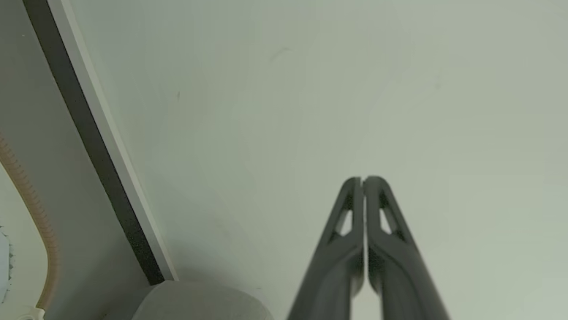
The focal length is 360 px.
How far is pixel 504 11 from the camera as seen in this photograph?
0.446 meters

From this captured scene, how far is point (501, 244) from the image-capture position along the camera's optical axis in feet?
2.167

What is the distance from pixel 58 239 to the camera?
0.665m

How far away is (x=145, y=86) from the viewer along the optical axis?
627 millimetres

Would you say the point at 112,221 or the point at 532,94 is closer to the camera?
the point at 532,94

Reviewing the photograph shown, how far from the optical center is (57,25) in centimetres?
58.5

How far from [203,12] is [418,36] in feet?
1.023

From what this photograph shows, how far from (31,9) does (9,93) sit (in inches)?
5.06

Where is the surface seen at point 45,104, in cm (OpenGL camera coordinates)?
(-36.9, 8.8, -63.2)

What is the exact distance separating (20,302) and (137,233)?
36.7 cm

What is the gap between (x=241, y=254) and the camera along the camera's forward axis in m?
0.806

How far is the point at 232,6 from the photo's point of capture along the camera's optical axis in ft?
1.730

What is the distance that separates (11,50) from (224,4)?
311mm

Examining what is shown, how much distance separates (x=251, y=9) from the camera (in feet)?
1.718

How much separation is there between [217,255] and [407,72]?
1.841 feet

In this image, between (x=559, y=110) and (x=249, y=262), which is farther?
(x=249, y=262)

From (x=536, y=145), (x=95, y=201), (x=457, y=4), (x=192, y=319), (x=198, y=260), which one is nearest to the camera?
(x=457, y=4)

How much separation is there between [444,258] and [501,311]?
23.5 cm

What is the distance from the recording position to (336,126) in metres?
0.596

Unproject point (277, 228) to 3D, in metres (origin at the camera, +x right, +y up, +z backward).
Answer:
(-0.010, -0.139, -0.746)

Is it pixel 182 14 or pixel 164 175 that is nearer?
pixel 182 14

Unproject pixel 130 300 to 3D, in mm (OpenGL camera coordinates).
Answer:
(-283, -264, -731)

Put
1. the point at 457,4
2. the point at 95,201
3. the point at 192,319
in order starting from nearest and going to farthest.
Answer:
the point at 457,4, the point at 192,319, the point at 95,201
